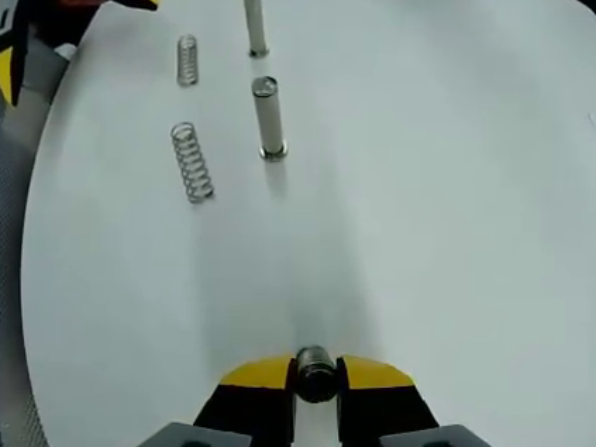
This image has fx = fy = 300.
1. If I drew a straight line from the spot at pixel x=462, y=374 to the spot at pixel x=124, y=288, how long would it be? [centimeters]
~19.9 cm
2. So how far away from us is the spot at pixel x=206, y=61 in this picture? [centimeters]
~20.4 cm
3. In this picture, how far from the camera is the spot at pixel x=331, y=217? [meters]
~0.162 m
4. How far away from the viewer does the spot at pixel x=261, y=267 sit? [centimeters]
~15.4 cm
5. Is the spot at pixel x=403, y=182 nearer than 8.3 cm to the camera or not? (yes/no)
No
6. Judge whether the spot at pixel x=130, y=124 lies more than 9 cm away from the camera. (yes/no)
Yes
